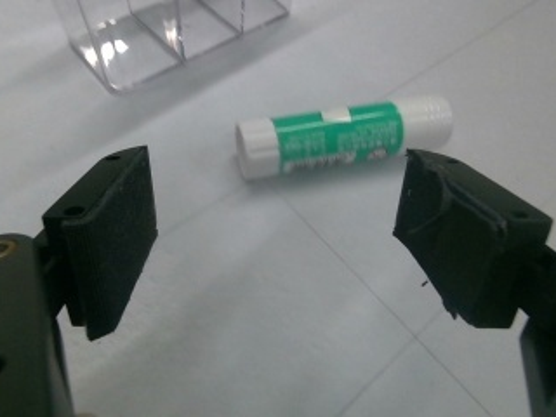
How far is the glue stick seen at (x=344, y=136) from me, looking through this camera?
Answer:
164 mm.
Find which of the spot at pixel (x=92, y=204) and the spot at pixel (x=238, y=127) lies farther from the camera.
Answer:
The spot at pixel (x=238, y=127).
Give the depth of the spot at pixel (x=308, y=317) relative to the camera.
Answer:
143 mm.
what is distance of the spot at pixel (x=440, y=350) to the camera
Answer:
143 mm.
